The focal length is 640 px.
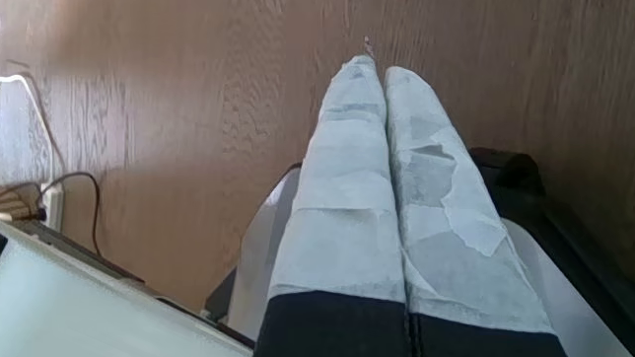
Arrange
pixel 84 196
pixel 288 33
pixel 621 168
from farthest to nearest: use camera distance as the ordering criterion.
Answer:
1. pixel 84 196
2. pixel 288 33
3. pixel 621 168

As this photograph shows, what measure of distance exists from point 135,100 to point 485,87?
2.553ft

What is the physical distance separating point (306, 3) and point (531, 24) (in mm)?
350

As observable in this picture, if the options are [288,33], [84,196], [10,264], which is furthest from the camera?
[84,196]

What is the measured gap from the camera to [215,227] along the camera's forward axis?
117.0cm

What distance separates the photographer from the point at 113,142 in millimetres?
1364

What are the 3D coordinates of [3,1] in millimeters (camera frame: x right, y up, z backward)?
(-836, 470, -1650)

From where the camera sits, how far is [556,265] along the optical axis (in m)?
0.468

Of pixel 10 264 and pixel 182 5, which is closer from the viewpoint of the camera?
pixel 10 264

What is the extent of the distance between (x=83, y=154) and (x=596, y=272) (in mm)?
1245

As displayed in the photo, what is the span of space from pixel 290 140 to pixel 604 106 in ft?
1.566

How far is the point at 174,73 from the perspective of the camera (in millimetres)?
1173

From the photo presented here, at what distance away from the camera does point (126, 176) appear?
1.346 m

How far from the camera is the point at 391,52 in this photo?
0.834 meters

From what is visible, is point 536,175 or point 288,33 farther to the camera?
point 288,33

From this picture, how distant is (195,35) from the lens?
3.635 ft

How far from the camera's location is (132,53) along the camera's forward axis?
1259 millimetres

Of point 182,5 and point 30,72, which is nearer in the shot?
point 182,5

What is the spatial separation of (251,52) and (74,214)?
0.764 m

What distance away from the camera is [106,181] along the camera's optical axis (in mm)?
1411

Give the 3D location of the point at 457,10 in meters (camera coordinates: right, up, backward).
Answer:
(0.169, 0.205, -0.759)

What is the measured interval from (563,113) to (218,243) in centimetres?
68.0

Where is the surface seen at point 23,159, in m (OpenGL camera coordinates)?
(-0.796, 0.053, -1.718)
